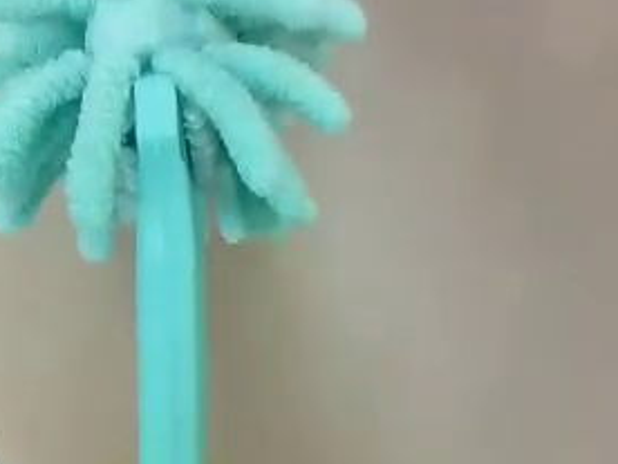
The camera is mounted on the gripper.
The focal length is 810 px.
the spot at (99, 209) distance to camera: 11.2 cm
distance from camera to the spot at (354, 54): 35.0 cm
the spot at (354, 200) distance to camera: 34.9 cm
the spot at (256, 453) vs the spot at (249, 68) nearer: The spot at (249, 68)
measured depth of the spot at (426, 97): 35.2 cm
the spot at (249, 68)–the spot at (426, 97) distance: 24.3 cm
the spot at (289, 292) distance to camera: 34.6 cm
